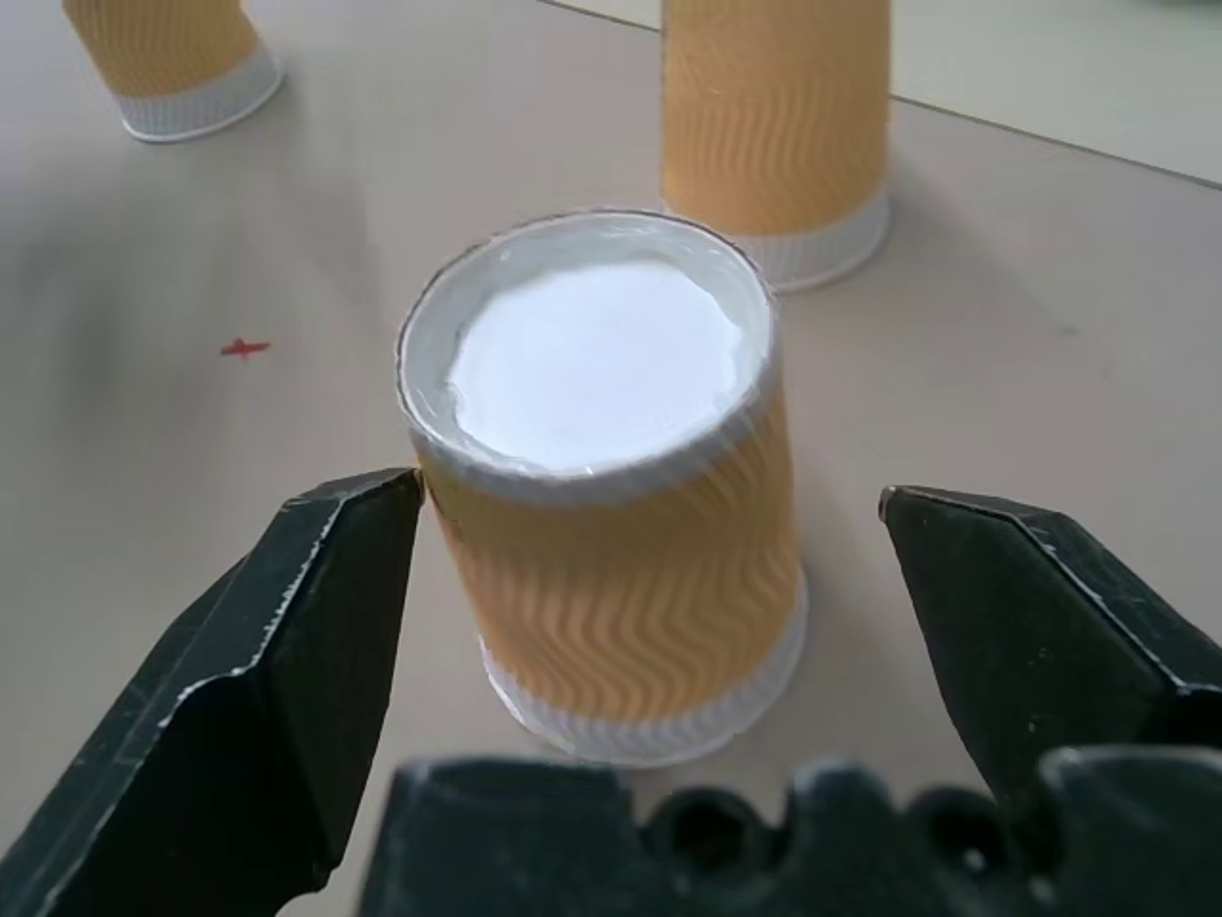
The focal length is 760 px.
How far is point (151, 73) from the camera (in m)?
0.300
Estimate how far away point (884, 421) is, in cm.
18.1
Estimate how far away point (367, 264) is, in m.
0.250
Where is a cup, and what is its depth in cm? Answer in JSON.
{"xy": [592, 392], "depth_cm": 10.2}
